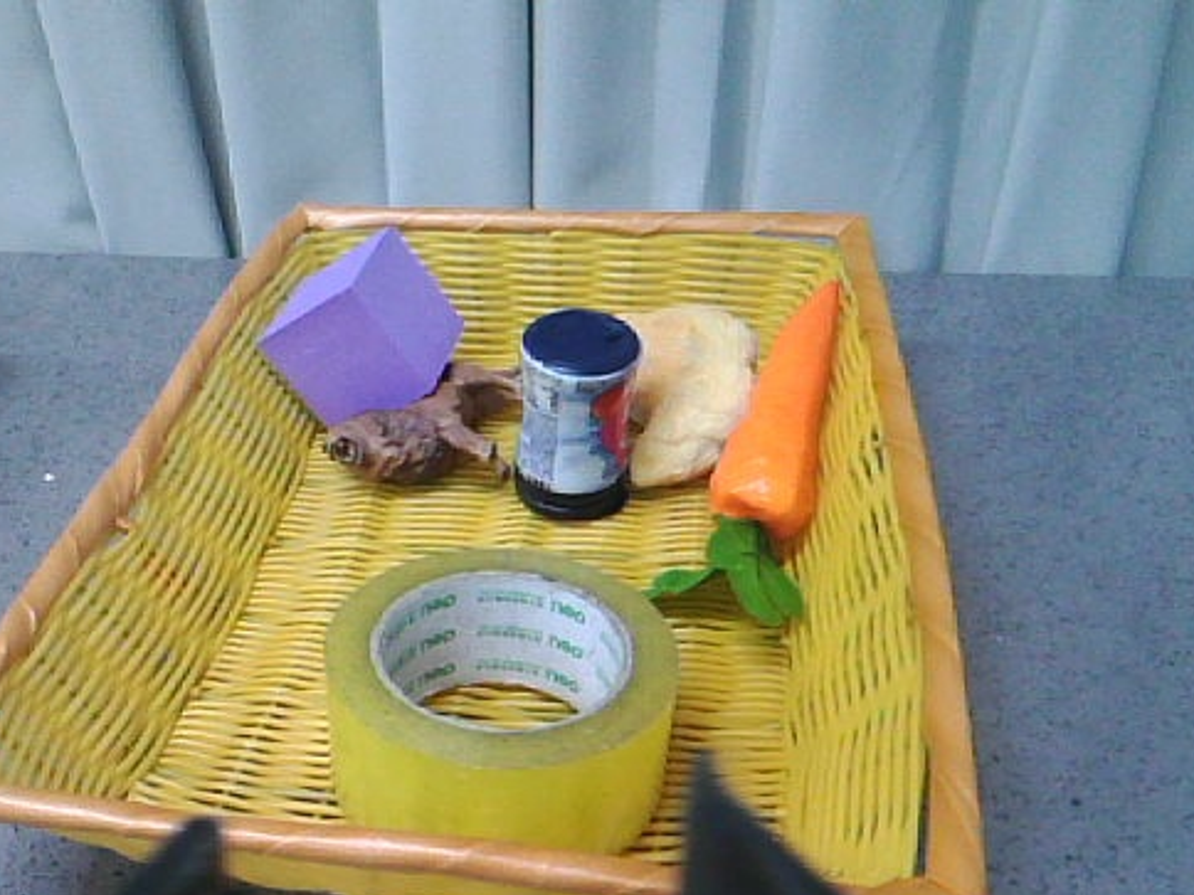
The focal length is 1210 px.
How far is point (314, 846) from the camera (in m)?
0.315
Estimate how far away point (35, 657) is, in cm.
38.8
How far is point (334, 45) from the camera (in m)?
0.710
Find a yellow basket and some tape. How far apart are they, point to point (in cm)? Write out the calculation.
Yellow basket: at (144, 691), depth ≈ 42.3 cm
Tape: at (462, 617), depth ≈ 41.9 cm
Gap in the image plane ≈ 11.4 cm
Depth gap = 42.3 − 41.9 = 0.4 cm
Distance = √(gap in the image plane² + depth gap²) = √(11.4² + 0.4²) = 11.4 cm
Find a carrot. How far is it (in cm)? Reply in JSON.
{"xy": [765, 479], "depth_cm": 46.8}
